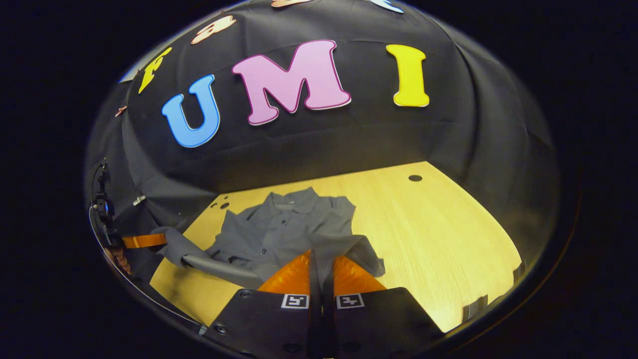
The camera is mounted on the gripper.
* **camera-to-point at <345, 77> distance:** 39 cm
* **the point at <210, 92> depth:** 40 cm
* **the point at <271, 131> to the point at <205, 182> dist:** 52 cm
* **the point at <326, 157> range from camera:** 62 cm
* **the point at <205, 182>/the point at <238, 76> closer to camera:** The point at <238, 76>
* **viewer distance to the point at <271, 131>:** 53 cm
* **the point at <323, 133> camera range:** 55 cm
